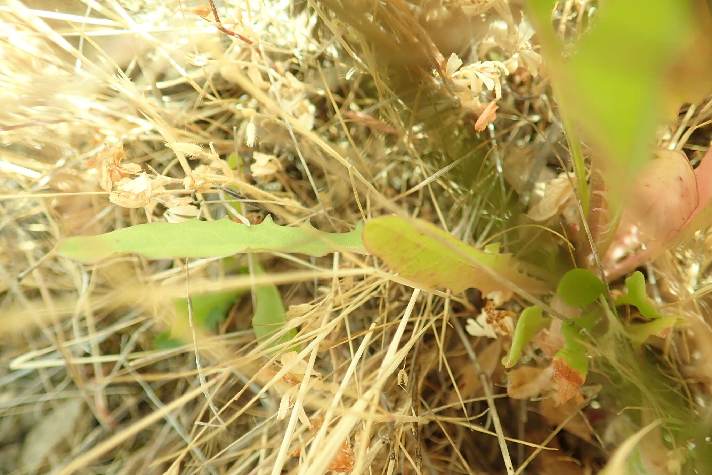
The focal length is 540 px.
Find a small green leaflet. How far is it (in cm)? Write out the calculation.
Position in the image: (209, 240)
Edges: (59, 246), (360, 238)
Size in the image = sqrt((360 - 59)**2 + (246 - 238)**2) = 301 px
Real size ~ 5.3 cm
Depth = focal length * real size / size in the image = 540 * 5.3 / 301 = 9.5 cm
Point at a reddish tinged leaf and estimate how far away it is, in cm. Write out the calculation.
Position in the image: (663, 196)
Edges: (646, 239), (680, 151)
Size in the image = sqrt((680 - 646)**2 + (239 - 151)**2) = 94 px
Real size ~ 1.7 cm
Depth = focal length * real size / size in the image = 540 * 1.7 / 94 = 9.8 cm
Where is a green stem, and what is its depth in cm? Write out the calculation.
Position in the image: (576, 160)
Edges: (559, 107), (587, 217)
Size in the image = sqrt((587 - 559)**2 + (217 - 107)**2) = 114 px
Real size ~ 2.1 cm
Depth = focal length * real size / size in the image = 540 * 2.1 / 114 = 9.9 cm
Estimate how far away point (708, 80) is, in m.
0.092
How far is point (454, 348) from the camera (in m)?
0.132
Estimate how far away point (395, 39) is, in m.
0.110
